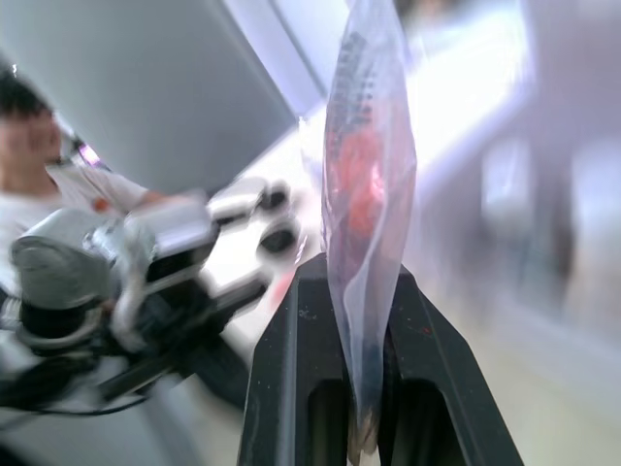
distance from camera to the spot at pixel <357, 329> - 6.2 centimeters.
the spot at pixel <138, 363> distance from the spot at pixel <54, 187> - 89.3 centimeters.
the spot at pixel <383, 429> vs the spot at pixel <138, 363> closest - The spot at pixel <383, 429>.
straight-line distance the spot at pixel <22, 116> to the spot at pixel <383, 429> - 108.4 centimeters.
